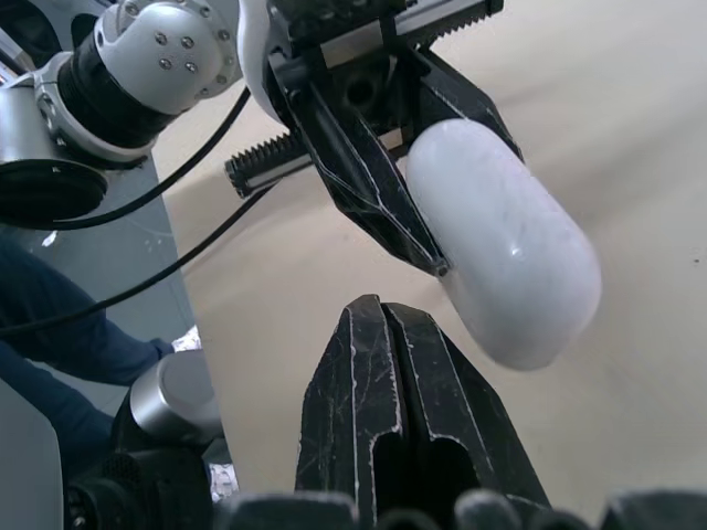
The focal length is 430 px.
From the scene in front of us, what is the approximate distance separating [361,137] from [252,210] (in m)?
0.20

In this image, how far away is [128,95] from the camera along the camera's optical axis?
0.688 feet

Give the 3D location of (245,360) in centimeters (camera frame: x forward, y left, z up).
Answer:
(24.7, 6.2, -5.4)

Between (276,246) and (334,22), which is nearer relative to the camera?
(334,22)

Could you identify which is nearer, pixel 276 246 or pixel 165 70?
pixel 165 70

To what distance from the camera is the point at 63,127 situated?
0.23 m

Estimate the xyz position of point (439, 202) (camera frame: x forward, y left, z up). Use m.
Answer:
(0.079, -0.015, 0.012)

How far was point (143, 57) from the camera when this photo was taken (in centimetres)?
19.6

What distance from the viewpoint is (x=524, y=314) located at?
68 millimetres

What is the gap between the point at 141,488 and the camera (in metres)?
0.34

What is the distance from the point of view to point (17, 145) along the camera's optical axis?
227 millimetres

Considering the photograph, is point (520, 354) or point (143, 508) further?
point (143, 508)

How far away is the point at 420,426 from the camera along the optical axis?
6.0 cm

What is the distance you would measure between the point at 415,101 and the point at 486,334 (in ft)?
0.26

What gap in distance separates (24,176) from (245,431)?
182 mm

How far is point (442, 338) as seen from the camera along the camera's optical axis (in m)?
0.08

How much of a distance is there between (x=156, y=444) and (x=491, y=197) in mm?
384

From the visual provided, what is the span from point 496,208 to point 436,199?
1.2 centimetres

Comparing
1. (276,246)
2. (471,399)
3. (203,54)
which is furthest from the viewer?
(276,246)

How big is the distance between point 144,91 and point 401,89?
5.67 inches

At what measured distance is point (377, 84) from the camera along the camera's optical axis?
12.6 centimetres

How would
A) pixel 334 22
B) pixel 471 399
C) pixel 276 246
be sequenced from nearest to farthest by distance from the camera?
pixel 471 399
pixel 334 22
pixel 276 246

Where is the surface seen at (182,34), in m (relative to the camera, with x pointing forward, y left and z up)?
(0.190, 0.076, 0.103)
